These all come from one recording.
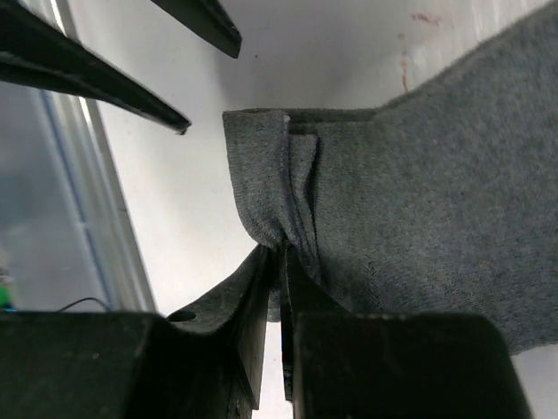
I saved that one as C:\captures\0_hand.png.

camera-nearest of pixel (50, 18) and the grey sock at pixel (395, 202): The grey sock at pixel (395, 202)
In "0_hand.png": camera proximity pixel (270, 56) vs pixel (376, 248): Pixel (376, 248)
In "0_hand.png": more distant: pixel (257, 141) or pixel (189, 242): Pixel (189, 242)
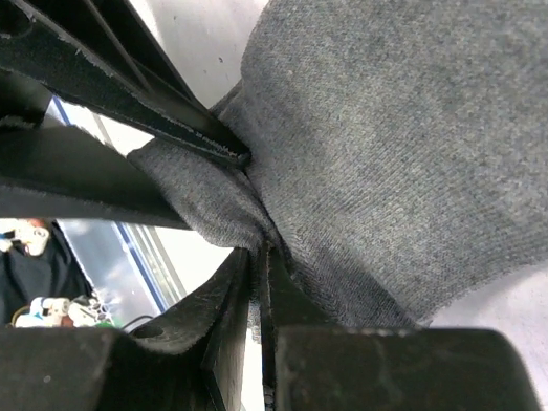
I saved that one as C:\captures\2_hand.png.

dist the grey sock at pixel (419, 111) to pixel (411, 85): 0.6 cm
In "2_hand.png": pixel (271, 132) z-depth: 13.0 cm
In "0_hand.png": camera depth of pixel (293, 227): 13.6 cm
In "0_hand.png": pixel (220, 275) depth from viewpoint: 20.6 cm
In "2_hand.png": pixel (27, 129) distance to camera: 14.3 cm
